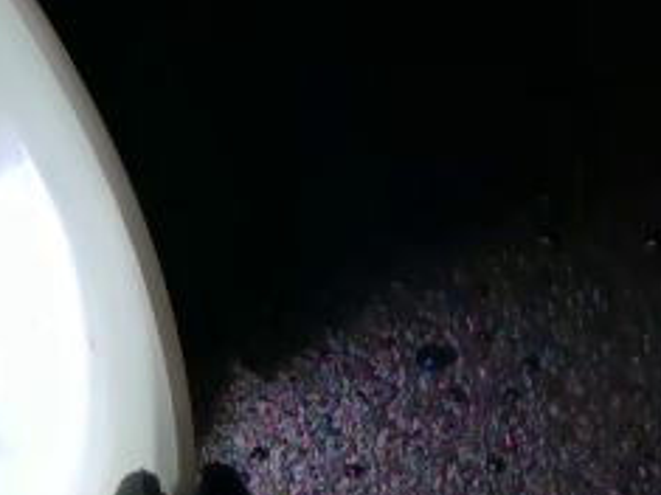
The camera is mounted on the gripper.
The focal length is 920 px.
1. Work out how far the spot at pixel [547, 465] is from the camera's viewpoint.
Options: 0.066 m | 0.194 m | 0.113 m | 0.331 m
0.113 m
2. Distance of the spot at pixel [496, 282] from the lens?
Options: 0.049 m | 0.102 m
0.102 m
3. Guess how far the spot at pixel [167, 375] is from the lens.
Options: 0.047 m | 0.210 m | 0.099 m | 0.445 m
0.099 m
4. Find the depth of the spot at pixel [43, 355].
Options: 0.206 m | 0.048 m | 0.099 m | 0.426 m
0.099 m
